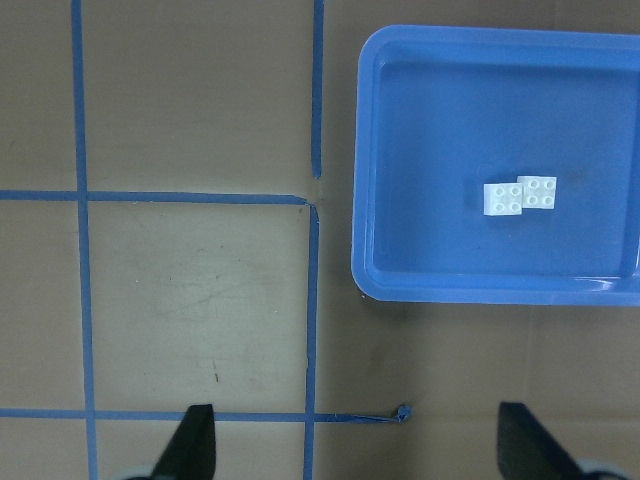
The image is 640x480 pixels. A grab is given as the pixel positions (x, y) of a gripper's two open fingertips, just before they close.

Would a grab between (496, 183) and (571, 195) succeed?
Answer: No

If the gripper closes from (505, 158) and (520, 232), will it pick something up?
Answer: Yes

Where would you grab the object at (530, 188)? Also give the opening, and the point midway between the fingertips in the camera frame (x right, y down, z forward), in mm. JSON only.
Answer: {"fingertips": [[513, 222], [514, 166]], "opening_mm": 58, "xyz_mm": [198, -49, 479]}

